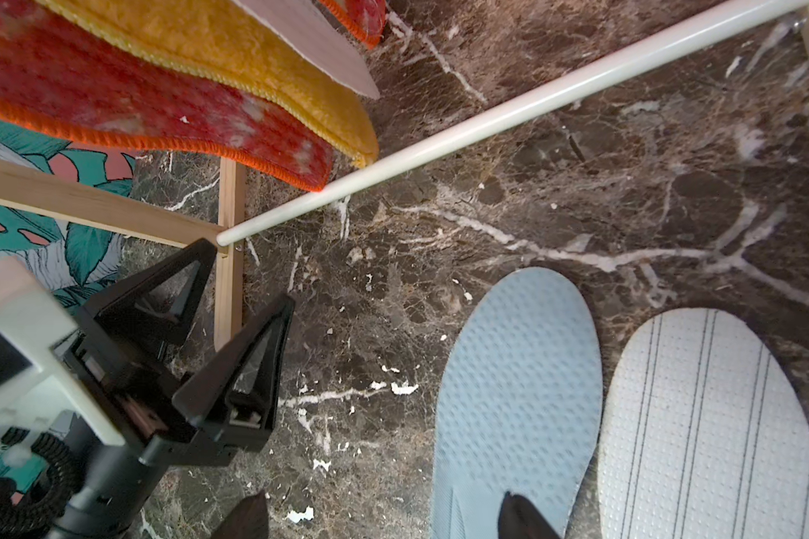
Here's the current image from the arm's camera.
1. To help someone find the white striped insole at (702, 452), should I tell them to look left of the grey-blue insole at (512, 381) in the image?
No
2. A sideways reach starts at the white striped insole at (702, 452) and ends at the grey-blue insole at (512, 381). Which image direction is that, left or right?
Left
